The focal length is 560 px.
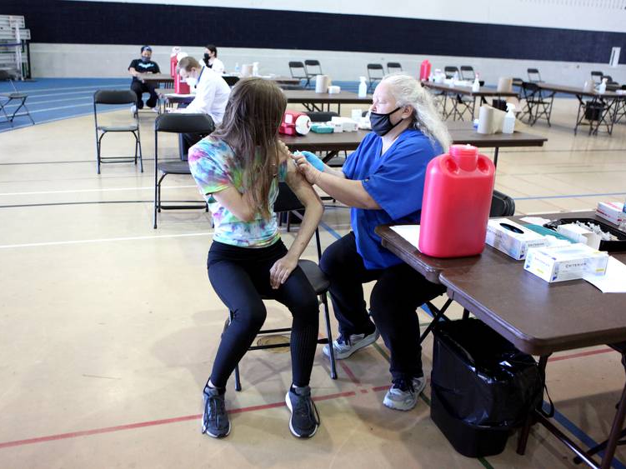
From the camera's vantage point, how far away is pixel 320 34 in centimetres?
1650

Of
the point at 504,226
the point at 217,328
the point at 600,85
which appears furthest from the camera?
the point at 600,85

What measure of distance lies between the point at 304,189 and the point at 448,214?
2.82ft

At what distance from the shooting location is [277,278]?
7.96ft

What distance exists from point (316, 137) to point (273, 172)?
7.15ft

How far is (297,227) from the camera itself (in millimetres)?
4973

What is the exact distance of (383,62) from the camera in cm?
1755

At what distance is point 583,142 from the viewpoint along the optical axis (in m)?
10.2

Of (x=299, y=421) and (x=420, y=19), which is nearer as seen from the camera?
(x=299, y=421)

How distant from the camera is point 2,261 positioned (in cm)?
399

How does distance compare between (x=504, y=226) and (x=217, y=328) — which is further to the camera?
(x=217, y=328)

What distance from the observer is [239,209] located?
7.82ft

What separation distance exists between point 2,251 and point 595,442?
13.1 feet

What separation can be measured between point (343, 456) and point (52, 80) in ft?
49.1

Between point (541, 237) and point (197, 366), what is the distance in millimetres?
1757

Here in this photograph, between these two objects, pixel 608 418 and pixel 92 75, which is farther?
pixel 92 75

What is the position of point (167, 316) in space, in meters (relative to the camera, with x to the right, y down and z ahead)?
(-0.86, 0.48, 3.33)

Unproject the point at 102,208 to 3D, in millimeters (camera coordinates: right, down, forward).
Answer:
(-1957, -241, 5242)

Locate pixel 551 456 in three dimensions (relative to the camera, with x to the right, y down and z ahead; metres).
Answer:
(0.98, 0.91, 2.30)

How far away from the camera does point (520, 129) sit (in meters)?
10.9

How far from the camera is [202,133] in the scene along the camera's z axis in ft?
17.3

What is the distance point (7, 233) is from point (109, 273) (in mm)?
1257

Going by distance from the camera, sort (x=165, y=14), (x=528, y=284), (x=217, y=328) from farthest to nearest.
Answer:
1. (x=165, y=14)
2. (x=217, y=328)
3. (x=528, y=284)
